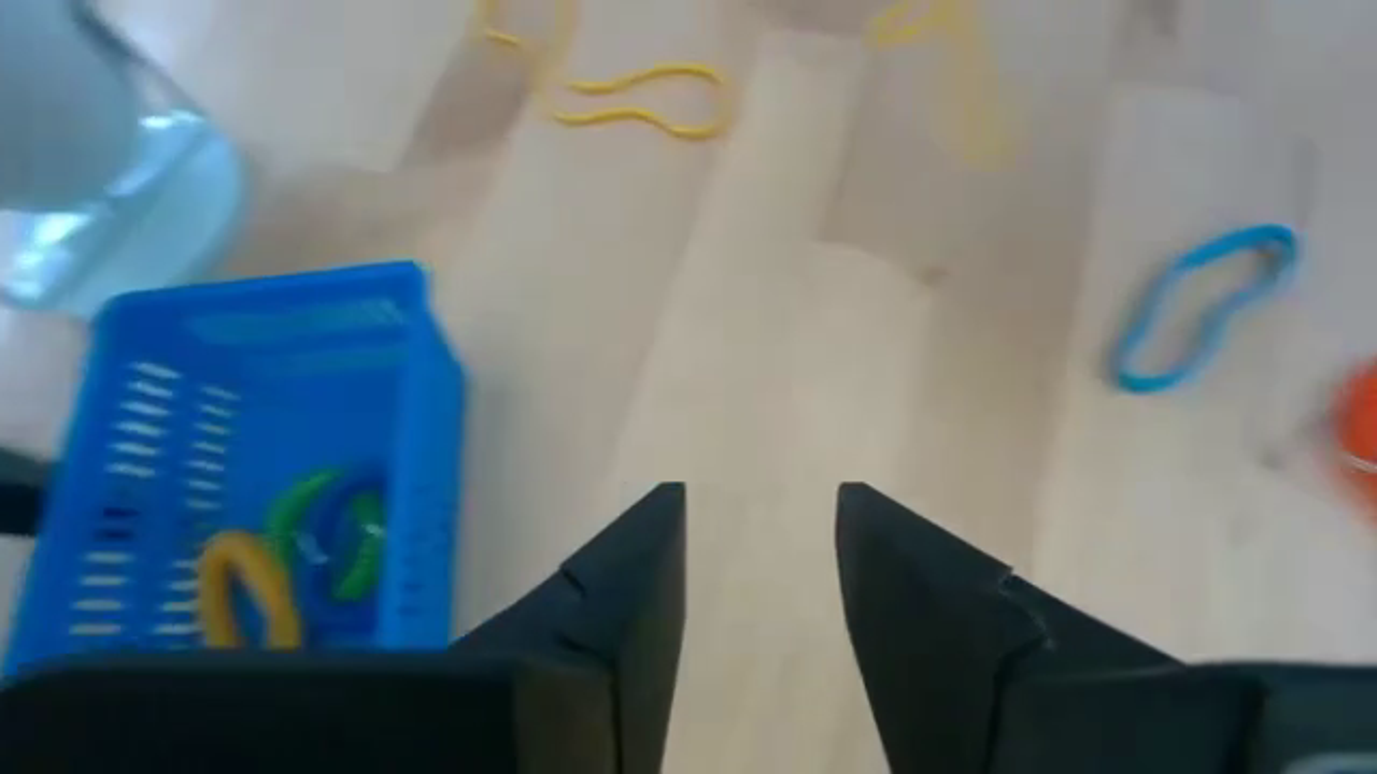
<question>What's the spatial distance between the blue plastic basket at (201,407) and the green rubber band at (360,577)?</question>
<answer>Approx. 0.09m.</answer>
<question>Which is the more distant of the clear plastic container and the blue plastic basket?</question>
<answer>The clear plastic container.</answer>
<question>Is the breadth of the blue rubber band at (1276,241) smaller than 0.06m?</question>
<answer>Yes.</answer>
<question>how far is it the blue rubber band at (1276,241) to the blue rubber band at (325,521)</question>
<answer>Approx. 0.34m.</answer>
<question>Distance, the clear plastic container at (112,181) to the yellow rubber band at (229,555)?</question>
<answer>Approx. 0.18m.</answer>
